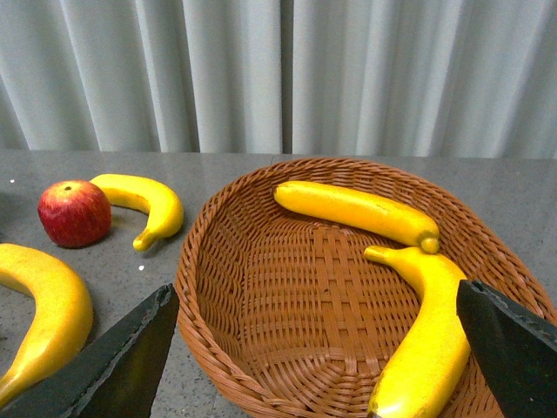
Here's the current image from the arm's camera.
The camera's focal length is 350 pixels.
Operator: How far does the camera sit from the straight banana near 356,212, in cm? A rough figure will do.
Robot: 37 centimeters
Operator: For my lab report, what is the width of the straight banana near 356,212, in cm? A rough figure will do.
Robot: 4 centimeters
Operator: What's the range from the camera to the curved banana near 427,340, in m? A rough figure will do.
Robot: 0.21 meters
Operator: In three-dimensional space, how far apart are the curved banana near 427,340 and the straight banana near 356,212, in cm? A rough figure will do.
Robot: 17 centimeters
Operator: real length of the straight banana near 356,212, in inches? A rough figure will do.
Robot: 7 inches
